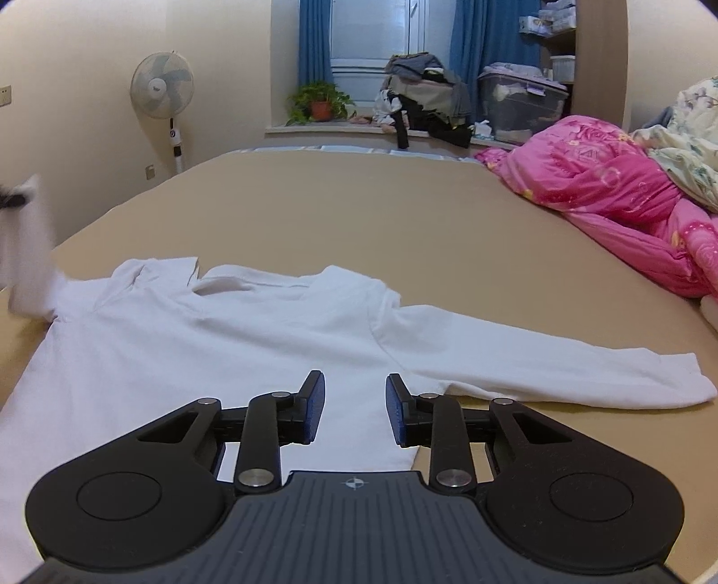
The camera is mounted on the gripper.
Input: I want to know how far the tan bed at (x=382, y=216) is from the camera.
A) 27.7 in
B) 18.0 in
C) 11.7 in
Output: A
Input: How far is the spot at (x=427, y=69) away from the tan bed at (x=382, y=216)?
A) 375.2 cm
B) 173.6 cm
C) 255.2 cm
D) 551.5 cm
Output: B
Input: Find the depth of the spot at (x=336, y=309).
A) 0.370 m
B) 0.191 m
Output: A
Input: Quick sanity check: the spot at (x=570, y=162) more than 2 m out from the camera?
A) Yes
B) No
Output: B
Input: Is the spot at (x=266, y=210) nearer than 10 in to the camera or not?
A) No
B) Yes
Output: A
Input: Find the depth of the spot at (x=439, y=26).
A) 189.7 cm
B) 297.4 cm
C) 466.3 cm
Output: A
